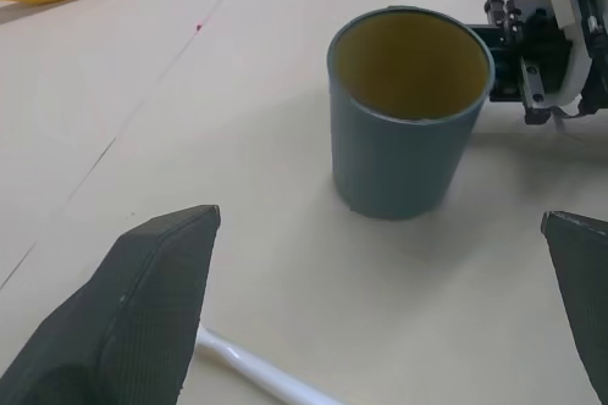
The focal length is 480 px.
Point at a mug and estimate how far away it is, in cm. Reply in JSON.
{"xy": [404, 131], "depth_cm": 23.7}
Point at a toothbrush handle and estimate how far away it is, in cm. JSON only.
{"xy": [289, 395], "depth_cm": 22.3}
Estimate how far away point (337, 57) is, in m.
0.26
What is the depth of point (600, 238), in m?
0.08
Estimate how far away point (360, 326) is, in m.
0.25
